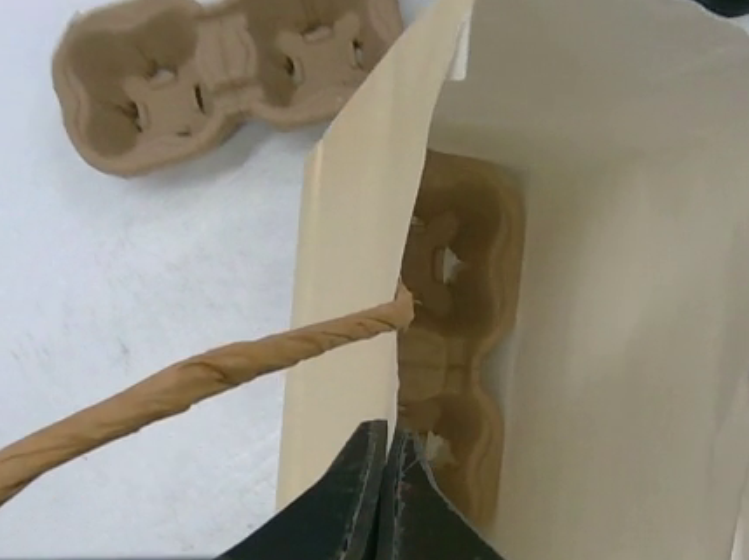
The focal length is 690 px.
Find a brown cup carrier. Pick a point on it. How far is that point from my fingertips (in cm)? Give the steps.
Where the fingertips would meet: at (388, 442), depth ≈ 14.9 cm
Brown cup carrier: at (158, 75), depth ≈ 45.3 cm
Ahead = object depth - fingertip depth = 45.3 - 14.9 = 30.4 cm
Right of the fingertips ≈ -16.4 cm
Down from the fingertips ≈ -20.9 cm
Distance = √(ahead² + right² + down²) = √(30.4² + (-16.4)² + (-20.9)²) = 40.4 cm
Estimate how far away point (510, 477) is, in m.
0.330
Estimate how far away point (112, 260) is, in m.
0.465
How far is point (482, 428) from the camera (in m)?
0.329
